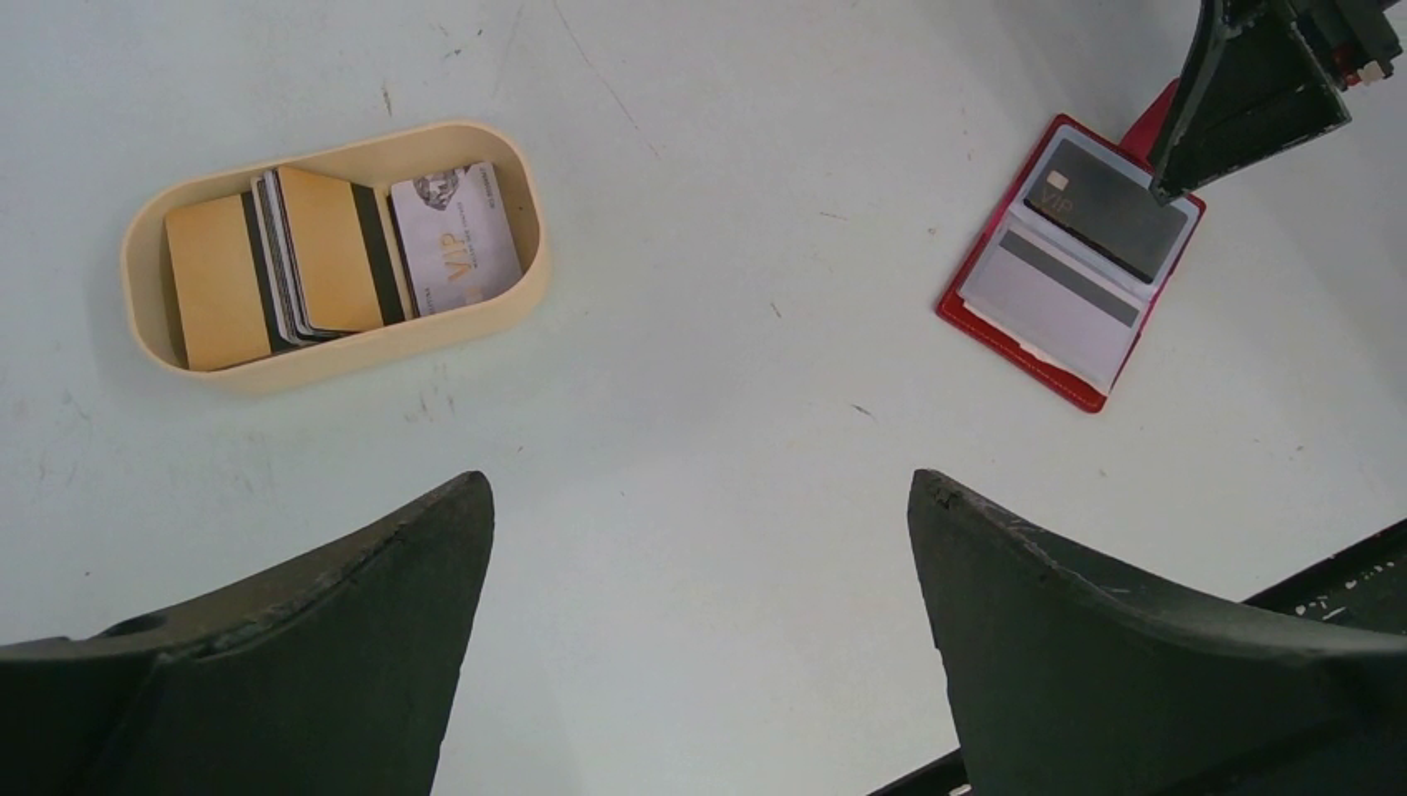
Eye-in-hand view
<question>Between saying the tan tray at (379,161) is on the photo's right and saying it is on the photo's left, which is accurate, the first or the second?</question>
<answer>The second.</answer>
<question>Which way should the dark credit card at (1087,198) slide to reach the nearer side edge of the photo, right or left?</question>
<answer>Right.</answer>
